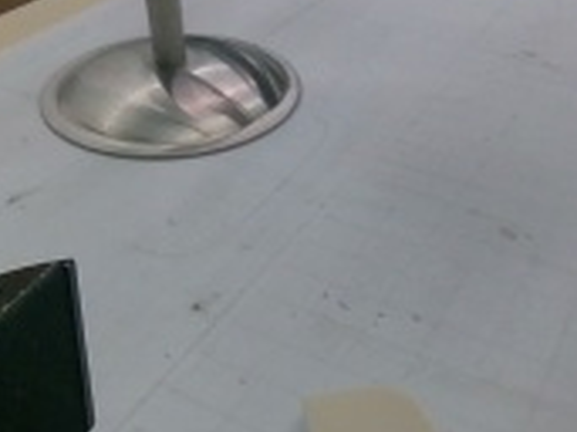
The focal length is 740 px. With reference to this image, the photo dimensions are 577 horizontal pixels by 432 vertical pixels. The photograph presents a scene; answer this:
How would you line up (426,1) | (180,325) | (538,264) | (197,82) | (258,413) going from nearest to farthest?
(258,413) → (180,325) → (538,264) → (197,82) → (426,1)

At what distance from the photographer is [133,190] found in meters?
0.366

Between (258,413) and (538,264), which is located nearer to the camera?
(258,413)

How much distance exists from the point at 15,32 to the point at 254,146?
22.4cm

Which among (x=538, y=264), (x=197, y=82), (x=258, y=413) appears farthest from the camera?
(x=197, y=82)

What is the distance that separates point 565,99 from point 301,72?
0.538ft

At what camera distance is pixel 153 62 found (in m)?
0.448

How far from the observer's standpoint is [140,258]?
0.326 meters

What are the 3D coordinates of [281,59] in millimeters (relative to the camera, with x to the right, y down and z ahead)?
(-3, -99, 470)

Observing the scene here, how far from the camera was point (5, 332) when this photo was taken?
7.9cm

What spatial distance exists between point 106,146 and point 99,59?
0.098 m

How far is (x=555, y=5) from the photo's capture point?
0.560 m

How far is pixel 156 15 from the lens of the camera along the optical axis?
0.410 meters

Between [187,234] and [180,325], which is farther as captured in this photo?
[187,234]

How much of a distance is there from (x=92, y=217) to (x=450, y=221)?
167mm

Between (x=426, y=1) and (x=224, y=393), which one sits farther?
(x=426, y=1)

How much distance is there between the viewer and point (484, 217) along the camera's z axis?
0.347 metres

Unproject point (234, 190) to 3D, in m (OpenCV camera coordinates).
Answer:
(-0.025, -0.012, 0.365)

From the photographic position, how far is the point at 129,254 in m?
0.328

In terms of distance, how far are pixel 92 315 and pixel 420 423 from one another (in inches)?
5.47

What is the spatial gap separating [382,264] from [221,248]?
7.2 centimetres

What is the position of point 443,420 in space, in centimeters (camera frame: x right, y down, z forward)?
(5.5, 7.3, 25.4)

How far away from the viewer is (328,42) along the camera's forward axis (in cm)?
50.1
